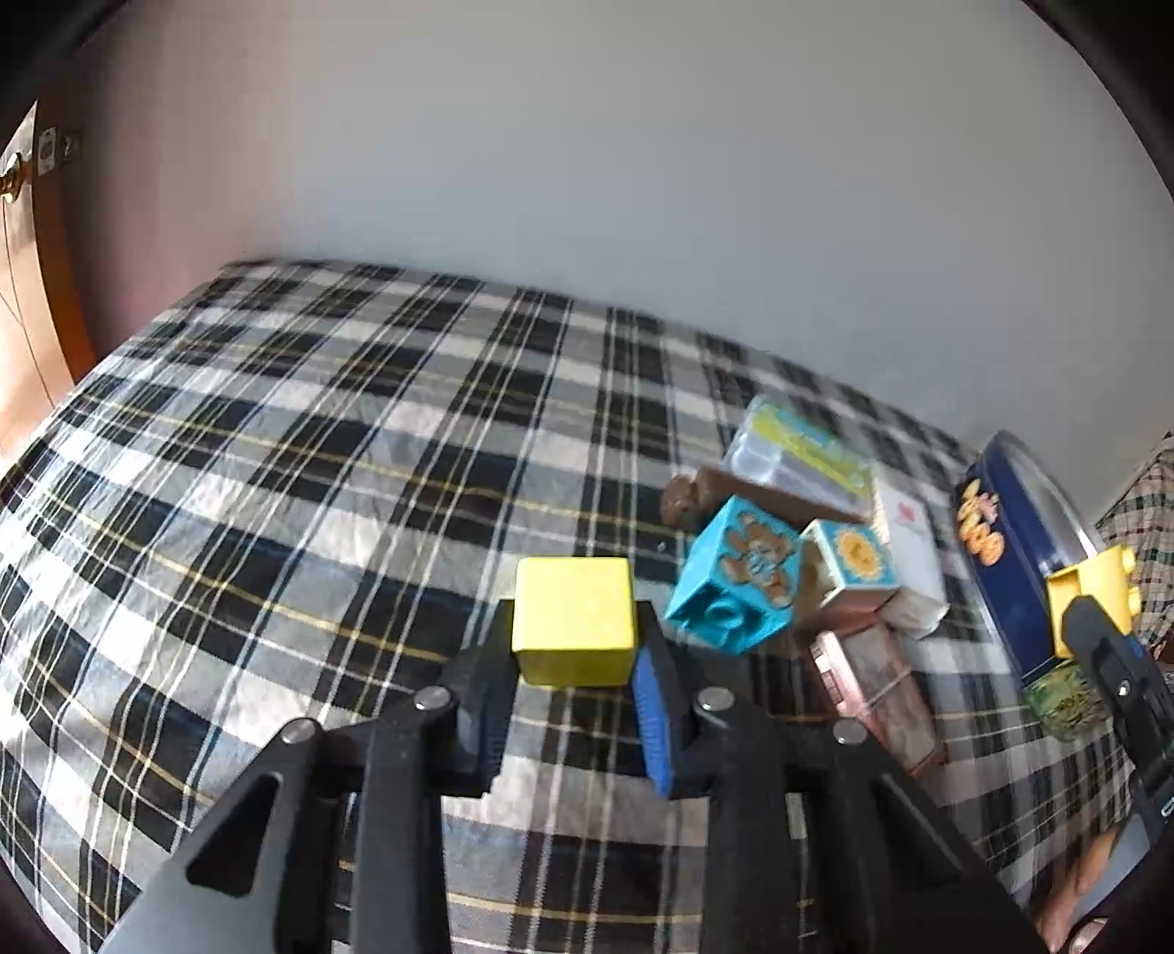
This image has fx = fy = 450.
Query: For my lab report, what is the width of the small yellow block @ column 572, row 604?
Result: Roughly 2.8 centimeters.
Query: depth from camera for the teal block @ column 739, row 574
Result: Roughly 12.8 centimeters.
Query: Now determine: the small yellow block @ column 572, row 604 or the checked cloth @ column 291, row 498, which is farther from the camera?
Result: The checked cloth.
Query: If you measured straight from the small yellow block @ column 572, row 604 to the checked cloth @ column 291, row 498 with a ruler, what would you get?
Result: Roughly 12.0 centimeters.
